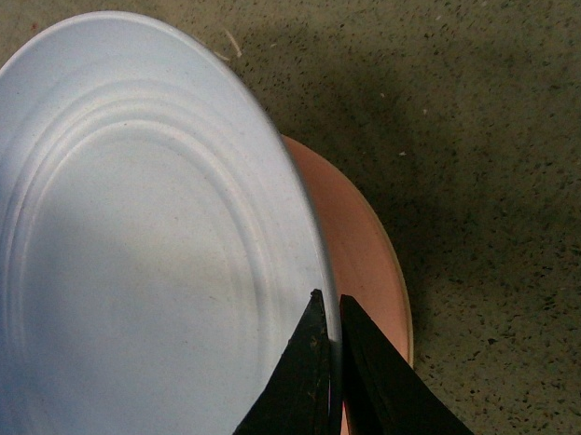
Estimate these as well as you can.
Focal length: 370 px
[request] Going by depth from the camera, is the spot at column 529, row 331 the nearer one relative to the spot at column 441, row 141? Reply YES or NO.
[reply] YES
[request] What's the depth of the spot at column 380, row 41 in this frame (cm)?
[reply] 21.2 centimeters
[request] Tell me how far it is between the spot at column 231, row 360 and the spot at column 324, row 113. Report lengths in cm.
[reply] 14.9 centimeters
